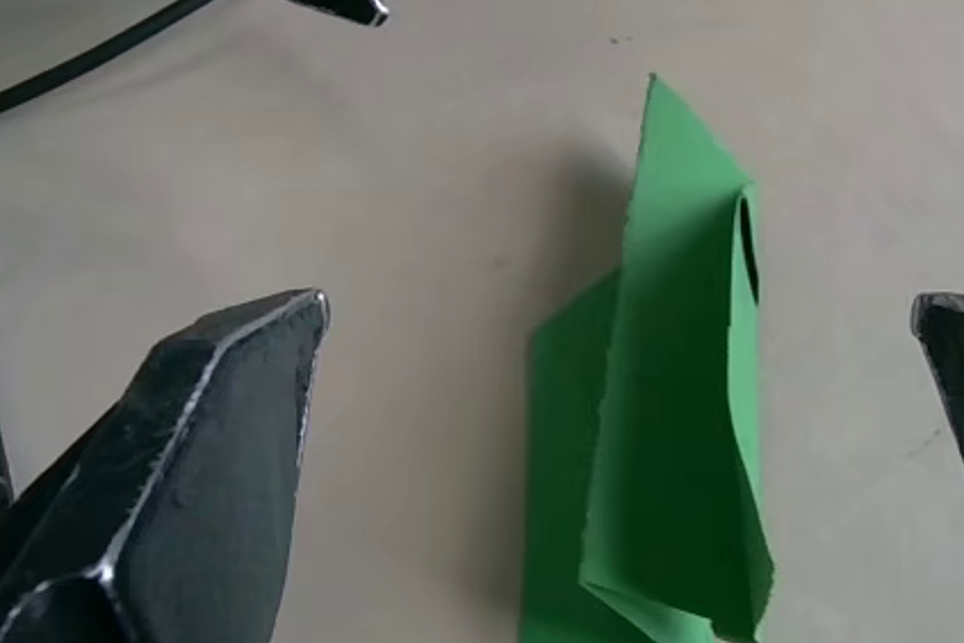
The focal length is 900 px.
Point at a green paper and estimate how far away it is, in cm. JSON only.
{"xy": [646, 564], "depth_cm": 16.1}
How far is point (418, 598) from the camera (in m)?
0.174
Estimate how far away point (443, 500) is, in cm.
18.8
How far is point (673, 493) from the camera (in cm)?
16.8
